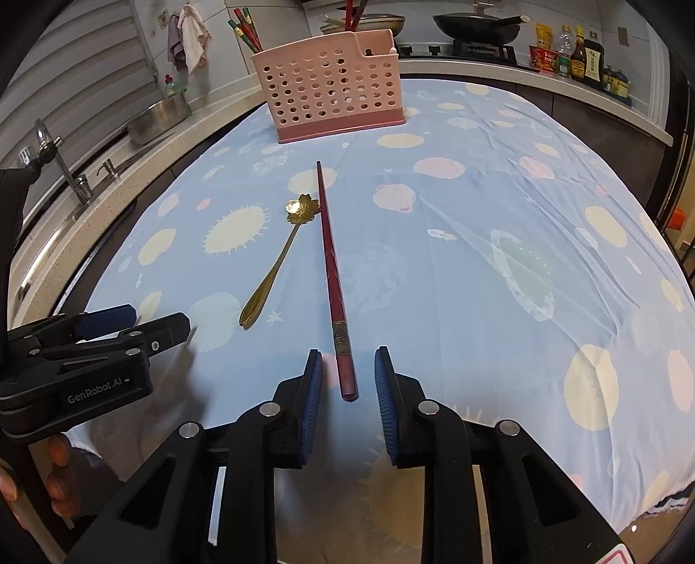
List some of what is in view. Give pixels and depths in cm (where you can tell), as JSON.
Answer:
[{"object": "gold spoon", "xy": [278, 264], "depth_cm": 17.8}, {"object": "dark red chopstick", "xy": [332, 277], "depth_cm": 16.0}, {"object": "wok", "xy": [475, 21]}, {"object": "pink perforated utensil holder", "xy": [329, 93], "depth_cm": 28.0}, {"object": "tap", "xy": [67, 175]}, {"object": "steel bowl", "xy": [159, 115], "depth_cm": 55.9}]

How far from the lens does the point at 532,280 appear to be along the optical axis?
134mm

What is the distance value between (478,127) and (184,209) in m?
0.389

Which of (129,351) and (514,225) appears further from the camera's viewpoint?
(514,225)

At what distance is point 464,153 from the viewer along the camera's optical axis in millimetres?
234

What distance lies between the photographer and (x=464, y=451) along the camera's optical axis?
0.186 feet

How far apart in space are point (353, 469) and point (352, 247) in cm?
13.0

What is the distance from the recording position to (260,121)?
1.513ft

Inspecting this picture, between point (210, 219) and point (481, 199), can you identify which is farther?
point (210, 219)

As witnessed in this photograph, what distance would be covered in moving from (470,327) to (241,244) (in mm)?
174

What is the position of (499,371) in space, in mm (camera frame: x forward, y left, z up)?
(108, -71, -38)

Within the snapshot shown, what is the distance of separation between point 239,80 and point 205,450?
1.020 meters

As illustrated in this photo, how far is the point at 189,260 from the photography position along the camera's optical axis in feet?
0.675

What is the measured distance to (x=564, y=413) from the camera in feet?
0.282

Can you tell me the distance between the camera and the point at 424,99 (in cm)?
39.1

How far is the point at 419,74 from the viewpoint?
532mm

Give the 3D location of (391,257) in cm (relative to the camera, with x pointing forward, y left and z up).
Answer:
(16.4, -2.6, 2.1)

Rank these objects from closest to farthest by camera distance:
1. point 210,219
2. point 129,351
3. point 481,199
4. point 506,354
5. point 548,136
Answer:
point 129,351
point 506,354
point 481,199
point 210,219
point 548,136
